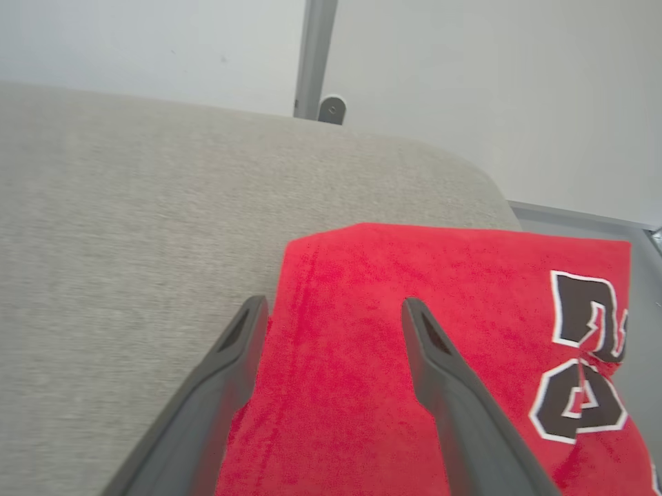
Input: What's the extra depth of pixel <70, 164> beyond the garment at <349, 331>?
Output: Something like 6.0 cm.
Input: What's the extra depth of pixel <354, 85> beyond pixel <180, 304>?
Output: Something like 39.3 cm.
Input: What's the extra depth of pixel <407, 149> beyond pixel <163, 123>?
Output: Something like 7.8 cm.
Input: What's the extra depth of pixel <443, 92> beyond pixel <311, 167>?
Output: Something like 30.7 cm.
Input: Estimate how far pixel <311, 167> lies from the garment at <349, 331> in the physical scene.
Output: That's roughly 17.4 cm.
